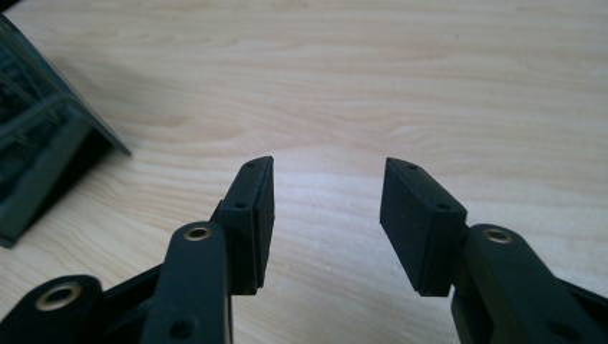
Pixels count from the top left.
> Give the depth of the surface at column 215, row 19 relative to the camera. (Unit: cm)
About 31.9cm
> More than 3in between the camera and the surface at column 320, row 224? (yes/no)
Yes
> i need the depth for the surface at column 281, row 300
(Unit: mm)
About 146mm
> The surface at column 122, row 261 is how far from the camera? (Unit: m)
About 0.175m
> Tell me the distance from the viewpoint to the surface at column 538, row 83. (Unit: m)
About 0.186m
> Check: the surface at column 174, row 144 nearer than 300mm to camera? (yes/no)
Yes
